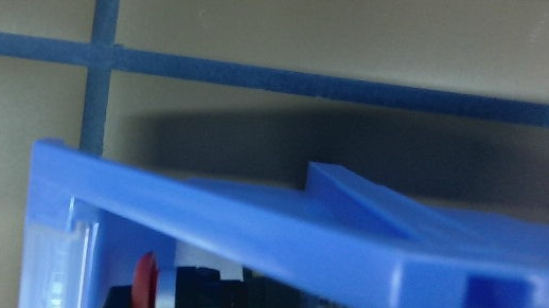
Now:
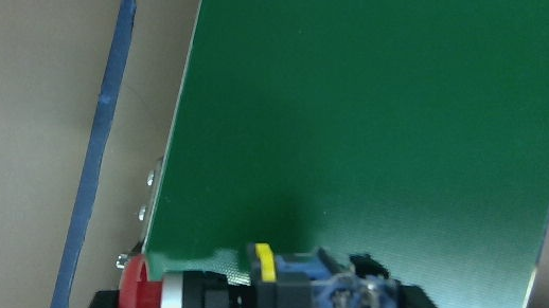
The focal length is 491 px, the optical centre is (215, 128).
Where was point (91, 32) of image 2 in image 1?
out of view
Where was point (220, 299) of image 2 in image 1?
moved
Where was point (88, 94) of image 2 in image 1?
out of view
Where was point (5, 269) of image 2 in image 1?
out of view
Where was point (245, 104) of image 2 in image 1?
out of view
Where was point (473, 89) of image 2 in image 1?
out of view
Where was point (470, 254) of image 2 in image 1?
out of view
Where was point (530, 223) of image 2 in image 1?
out of view
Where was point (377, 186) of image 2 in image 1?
out of view
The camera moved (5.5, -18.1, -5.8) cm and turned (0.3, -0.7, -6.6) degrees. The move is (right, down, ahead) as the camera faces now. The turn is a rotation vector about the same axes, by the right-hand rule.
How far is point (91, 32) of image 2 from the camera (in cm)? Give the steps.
Same point in image 1: out of view, so can't triangulate
Depth by eye: about 26.4 cm
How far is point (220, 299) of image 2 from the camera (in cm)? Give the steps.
Same point in image 1: it moved, so can't triangulate
Depth by eye: about 13.8 cm
